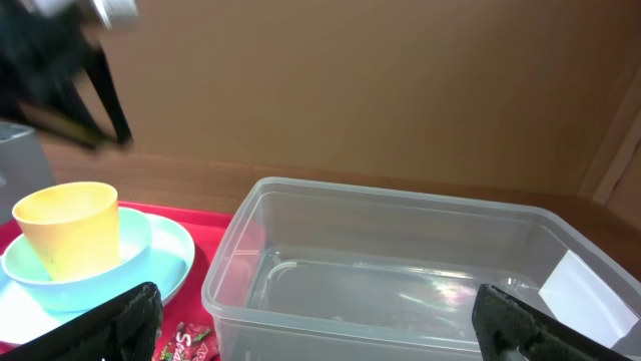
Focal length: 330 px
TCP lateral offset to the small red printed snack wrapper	Left: 10.2 cm
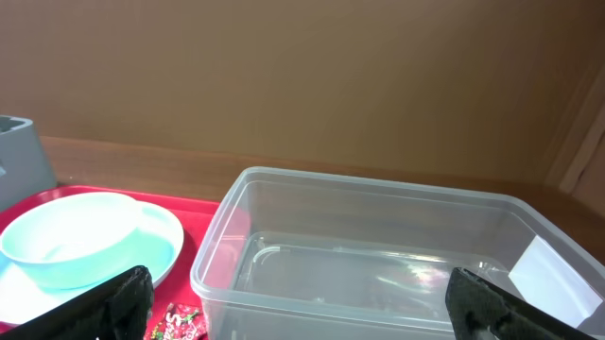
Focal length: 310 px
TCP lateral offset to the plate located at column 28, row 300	Left: 24.9 cm
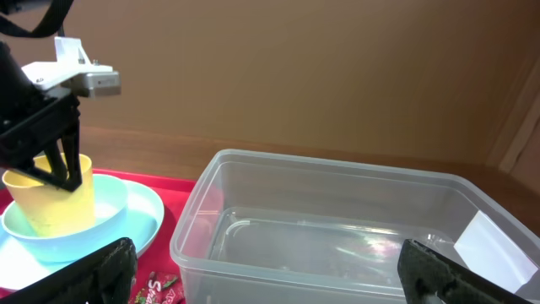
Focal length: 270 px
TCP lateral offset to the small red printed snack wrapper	Left: 10.2 cm
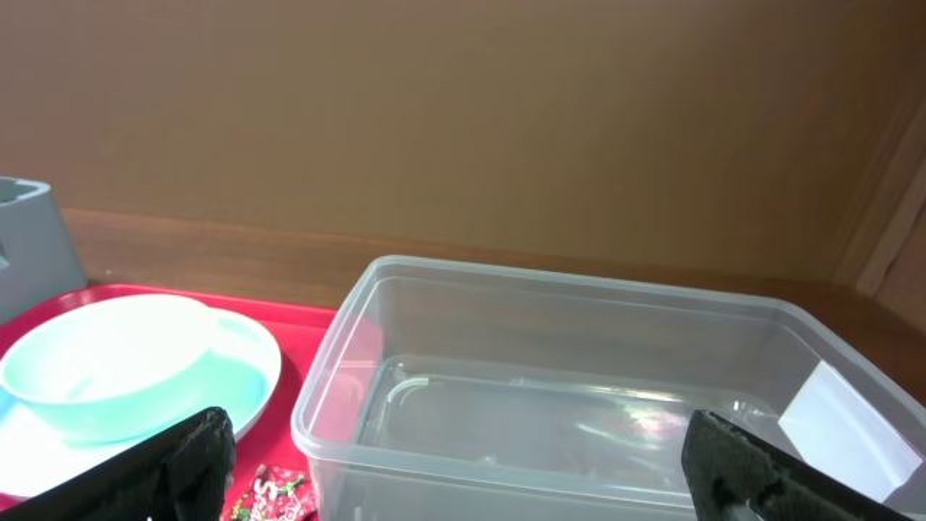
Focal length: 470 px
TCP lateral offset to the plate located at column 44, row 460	Left: 24.9 cm
